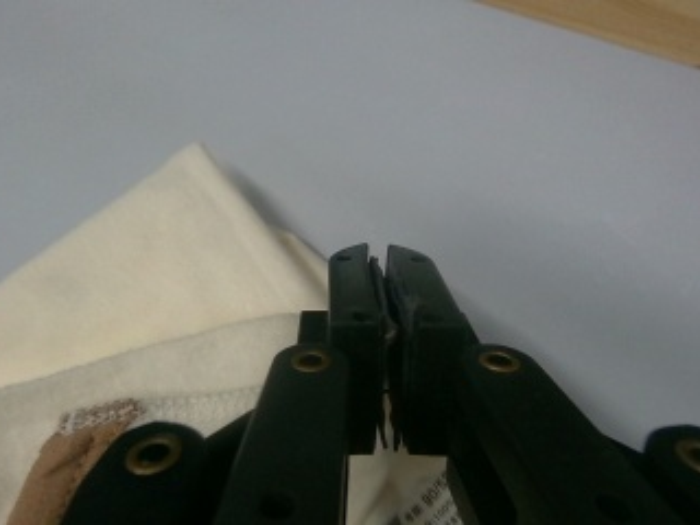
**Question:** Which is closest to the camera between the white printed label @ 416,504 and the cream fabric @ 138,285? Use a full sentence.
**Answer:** Of the white printed label @ 416,504 and the cream fabric @ 138,285, the lower depth value goes to the white printed label.

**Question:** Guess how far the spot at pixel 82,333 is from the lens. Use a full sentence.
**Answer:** Relative to the camera, the spot at pixel 82,333 sits at a depth of 6 inches.

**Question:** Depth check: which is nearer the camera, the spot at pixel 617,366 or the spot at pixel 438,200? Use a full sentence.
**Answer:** Between the spot at pixel 438,200 and the spot at pixel 617,366, the nearer to the camera turns out to be the spot at pixel 617,366.

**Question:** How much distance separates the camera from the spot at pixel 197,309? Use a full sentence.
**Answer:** From the lens, the spot at pixel 197,309 is about 6 inches away.

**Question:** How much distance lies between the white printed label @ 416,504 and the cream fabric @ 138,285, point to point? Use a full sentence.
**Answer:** Taking depth into account, the white printed label @ 416,504 and the cream fabric @ 138,285 are 4 inches apart.

